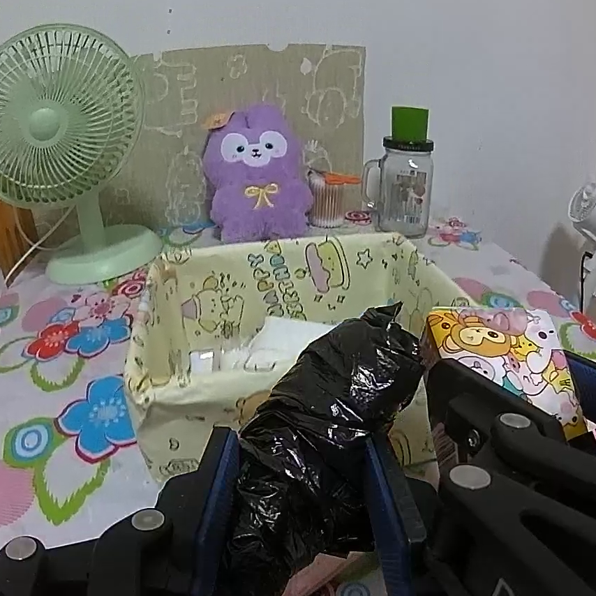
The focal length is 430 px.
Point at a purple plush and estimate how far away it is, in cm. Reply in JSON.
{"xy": [251, 158], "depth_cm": 54.0}
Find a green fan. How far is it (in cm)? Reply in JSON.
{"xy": [54, 104], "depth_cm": 34.5}
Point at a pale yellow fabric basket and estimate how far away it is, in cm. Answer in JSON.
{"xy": [209, 296], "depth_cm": 32.4}
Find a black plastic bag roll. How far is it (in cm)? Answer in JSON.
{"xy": [298, 507], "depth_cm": 10.5}
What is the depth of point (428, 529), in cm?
7.3
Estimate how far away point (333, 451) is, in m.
0.113
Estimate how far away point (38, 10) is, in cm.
42.6
